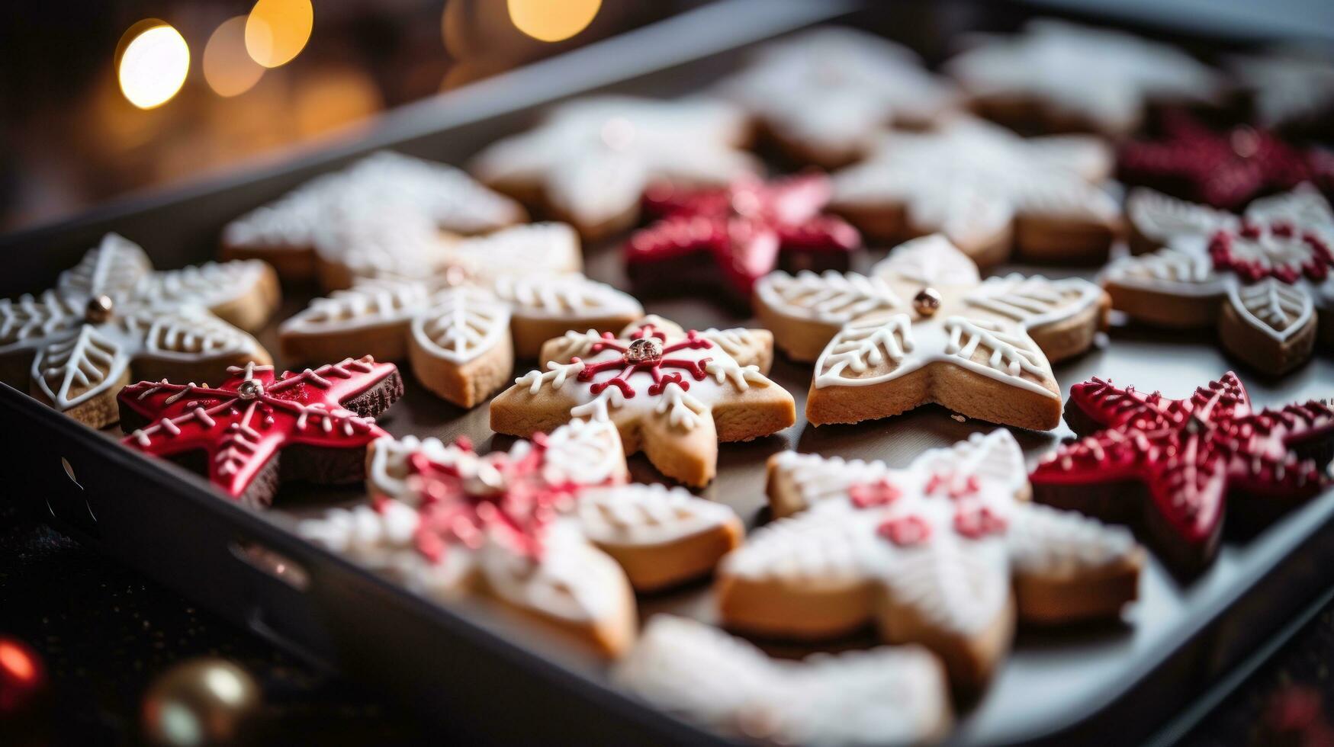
Query: What's your best estimate of how long the decorated cookie located at 530,528 is?
[A] 0.173 m
[B] 0.080 m
Result: [B] 0.080 m
